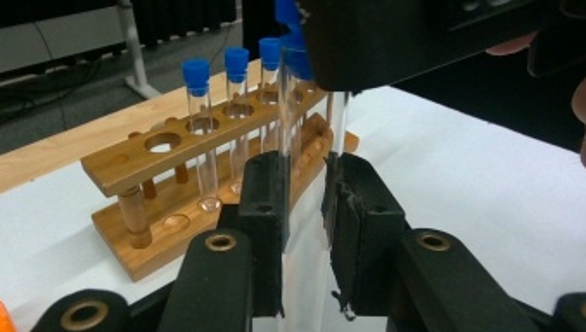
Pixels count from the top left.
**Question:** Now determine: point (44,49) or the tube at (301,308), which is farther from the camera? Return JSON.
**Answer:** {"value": "point (44,49)"}

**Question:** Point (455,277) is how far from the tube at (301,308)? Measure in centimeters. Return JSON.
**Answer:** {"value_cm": 5.0}

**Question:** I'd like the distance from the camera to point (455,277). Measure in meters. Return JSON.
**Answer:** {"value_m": 0.063}

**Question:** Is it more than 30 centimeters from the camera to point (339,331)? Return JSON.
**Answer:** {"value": false}

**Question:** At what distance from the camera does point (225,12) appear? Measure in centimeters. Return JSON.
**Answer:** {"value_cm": 254.4}

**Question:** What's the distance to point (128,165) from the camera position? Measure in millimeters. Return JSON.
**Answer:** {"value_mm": 210}

